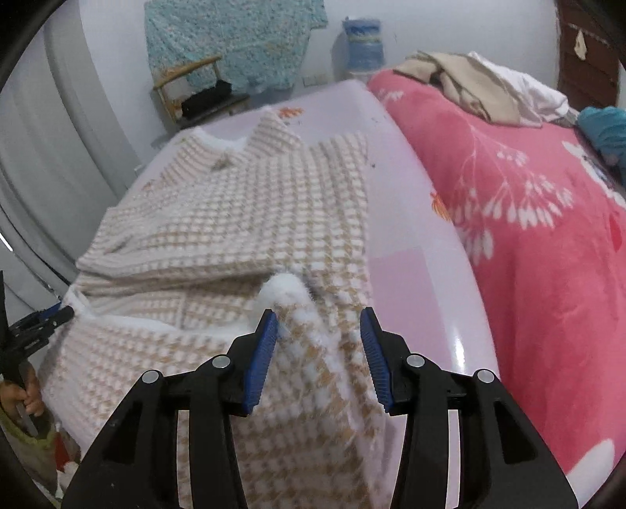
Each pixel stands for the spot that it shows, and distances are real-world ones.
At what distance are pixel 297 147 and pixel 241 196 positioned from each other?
0.327ft

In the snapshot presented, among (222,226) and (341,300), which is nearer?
(341,300)

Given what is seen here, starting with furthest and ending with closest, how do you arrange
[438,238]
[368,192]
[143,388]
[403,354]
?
[368,192], [438,238], [403,354], [143,388]

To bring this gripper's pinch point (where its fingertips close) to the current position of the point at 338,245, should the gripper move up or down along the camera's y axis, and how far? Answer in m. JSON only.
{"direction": "up", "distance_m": 0.045}

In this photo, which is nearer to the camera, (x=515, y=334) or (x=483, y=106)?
(x=515, y=334)

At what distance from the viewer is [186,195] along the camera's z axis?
0.743 feet

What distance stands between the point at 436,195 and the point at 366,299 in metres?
0.124

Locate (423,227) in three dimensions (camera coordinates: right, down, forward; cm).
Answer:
(7.8, -2.4, 17.0)

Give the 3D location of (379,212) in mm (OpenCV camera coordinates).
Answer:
(46, -36, 184)

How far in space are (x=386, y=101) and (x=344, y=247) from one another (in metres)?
0.334

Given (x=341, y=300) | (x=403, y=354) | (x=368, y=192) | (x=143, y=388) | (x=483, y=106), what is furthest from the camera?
(x=483, y=106)

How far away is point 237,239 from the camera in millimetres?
173

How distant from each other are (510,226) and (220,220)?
233 mm

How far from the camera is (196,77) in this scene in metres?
1.107

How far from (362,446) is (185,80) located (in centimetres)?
189.0

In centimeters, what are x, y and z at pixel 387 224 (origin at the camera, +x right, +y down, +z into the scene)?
(5.1, -2.6, 17.6)

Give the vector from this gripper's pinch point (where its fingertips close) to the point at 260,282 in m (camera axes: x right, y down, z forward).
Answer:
(-0.040, -0.021, 0.025)

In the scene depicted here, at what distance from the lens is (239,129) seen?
1.256ft

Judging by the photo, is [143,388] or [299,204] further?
[299,204]

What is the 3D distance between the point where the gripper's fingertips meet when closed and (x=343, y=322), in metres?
0.013

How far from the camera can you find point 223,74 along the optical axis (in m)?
1.148

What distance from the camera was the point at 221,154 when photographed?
0.963 feet

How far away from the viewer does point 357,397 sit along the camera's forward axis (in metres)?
0.100

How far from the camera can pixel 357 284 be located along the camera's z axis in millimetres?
139

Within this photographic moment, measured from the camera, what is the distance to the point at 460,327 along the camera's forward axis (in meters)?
0.124

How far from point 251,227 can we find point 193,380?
0.449ft

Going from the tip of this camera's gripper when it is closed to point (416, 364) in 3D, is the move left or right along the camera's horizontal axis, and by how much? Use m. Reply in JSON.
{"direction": "right", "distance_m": 0.030}
